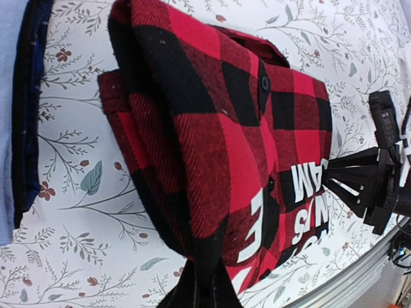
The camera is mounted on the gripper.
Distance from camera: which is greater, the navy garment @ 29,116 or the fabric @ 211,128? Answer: navy garment
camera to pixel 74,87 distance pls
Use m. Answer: 0.167
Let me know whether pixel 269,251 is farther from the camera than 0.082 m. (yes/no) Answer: Yes
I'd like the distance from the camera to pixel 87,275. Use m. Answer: 0.178
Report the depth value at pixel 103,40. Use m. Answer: 0.171
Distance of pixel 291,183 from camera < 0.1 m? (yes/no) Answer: No
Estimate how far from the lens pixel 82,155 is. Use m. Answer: 0.174
